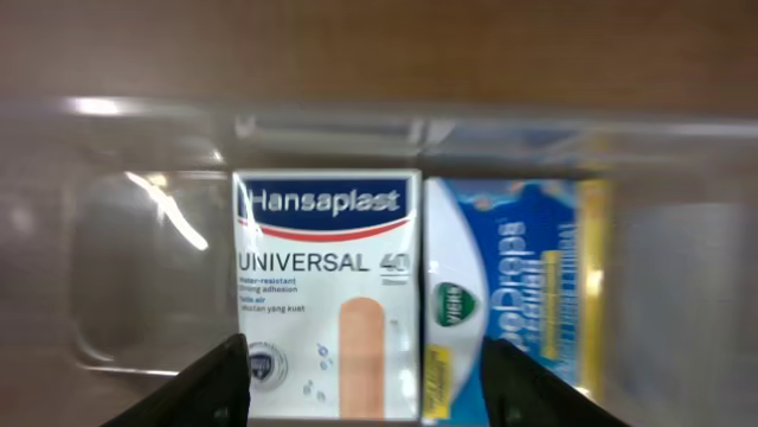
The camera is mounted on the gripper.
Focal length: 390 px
Prompt: The container near (x=120, y=294) is to the right of the end effector, true?
[A] Yes
[B] No
Response: B

Prompt: From the tips of the fingers, how far forward along the approach axis is the container near (x=120, y=294)?
[A] 6.1 centimeters
[B] 16.8 centimeters
[C] 3.7 centimeters
[D] 10.1 centimeters
Response: D

